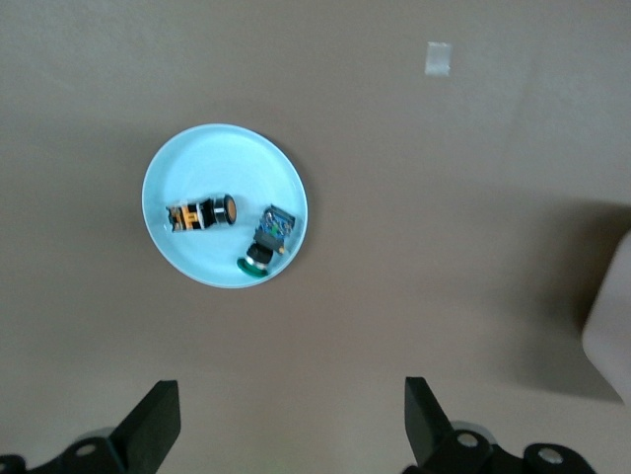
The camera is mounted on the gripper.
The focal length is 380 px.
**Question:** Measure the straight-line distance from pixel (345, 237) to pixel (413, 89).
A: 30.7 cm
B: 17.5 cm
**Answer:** B

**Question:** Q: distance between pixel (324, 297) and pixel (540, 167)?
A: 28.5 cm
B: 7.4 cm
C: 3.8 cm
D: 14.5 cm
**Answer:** A

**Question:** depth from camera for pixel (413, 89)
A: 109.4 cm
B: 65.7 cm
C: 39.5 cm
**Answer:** C

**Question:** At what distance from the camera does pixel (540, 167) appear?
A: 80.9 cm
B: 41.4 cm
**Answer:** B

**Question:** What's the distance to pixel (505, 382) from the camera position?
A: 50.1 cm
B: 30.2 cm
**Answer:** A

